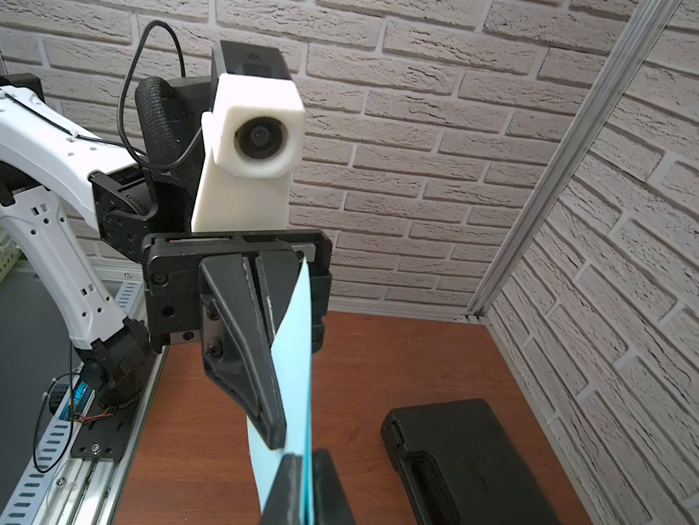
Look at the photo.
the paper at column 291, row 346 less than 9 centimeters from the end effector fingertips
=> yes
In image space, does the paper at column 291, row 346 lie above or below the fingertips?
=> above
